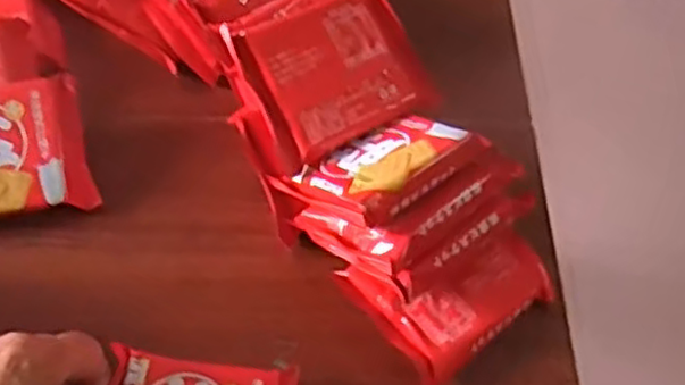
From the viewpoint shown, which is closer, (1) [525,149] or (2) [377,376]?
(2) [377,376]

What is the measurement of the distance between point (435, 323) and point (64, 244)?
19.9 centimetres

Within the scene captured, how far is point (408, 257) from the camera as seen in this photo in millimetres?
374

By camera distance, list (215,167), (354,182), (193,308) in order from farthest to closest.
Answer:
(215,167), (193,308), (354,182)

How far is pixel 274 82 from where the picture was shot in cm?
39.7

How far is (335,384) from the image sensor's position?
399mm

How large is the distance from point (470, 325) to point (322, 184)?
0.335 ft

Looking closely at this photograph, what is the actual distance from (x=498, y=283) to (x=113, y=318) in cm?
20.0

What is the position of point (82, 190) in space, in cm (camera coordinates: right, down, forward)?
(-14.0, -0.1, 42.7)

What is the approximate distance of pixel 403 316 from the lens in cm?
40.1

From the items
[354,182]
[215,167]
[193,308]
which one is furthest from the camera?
[215,167]

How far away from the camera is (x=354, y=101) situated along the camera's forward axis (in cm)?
40.9

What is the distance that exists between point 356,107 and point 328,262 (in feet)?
0.282

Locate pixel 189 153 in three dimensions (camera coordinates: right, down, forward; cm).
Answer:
(-8.8, -2.2, 46.1)

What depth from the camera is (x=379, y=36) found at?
0.419 m

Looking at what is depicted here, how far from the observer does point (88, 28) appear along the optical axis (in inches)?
20.38

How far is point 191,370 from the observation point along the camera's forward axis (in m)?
0.376

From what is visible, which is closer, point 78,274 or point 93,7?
point 78,274

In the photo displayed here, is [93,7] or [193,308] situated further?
[93,7]

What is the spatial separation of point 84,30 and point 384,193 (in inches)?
10.28

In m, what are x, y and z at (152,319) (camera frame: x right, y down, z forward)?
(-0.098, 0.066, 0.410)

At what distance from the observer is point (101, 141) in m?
0.453

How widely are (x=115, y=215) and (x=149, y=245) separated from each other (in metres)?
0.028
